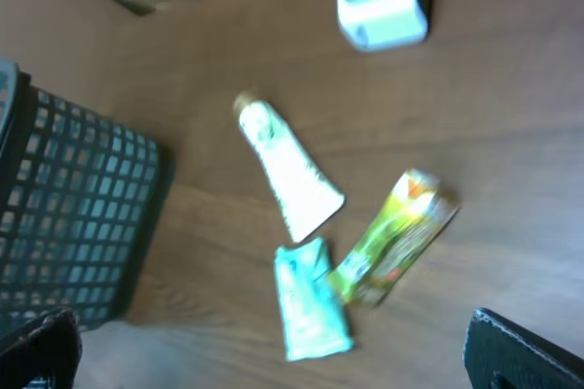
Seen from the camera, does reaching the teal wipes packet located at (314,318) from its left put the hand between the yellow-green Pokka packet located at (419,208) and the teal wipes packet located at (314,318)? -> no
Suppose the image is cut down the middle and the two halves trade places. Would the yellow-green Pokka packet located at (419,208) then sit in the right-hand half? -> no
